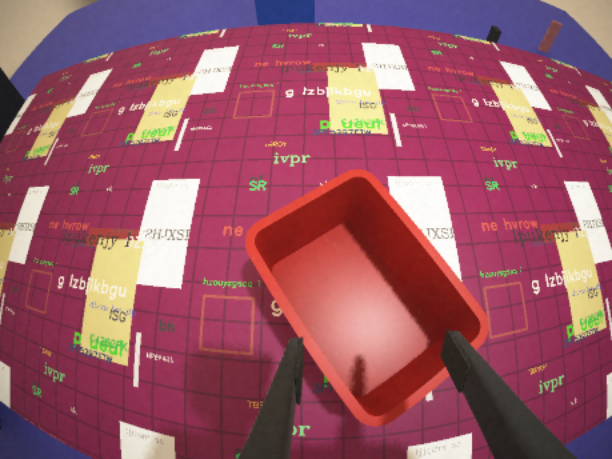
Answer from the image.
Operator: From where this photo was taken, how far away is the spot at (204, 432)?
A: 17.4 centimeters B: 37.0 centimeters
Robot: A
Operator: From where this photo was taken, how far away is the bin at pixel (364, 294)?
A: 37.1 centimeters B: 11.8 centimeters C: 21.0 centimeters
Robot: C
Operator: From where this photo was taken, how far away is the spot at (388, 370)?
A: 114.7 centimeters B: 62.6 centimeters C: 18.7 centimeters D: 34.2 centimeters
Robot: C
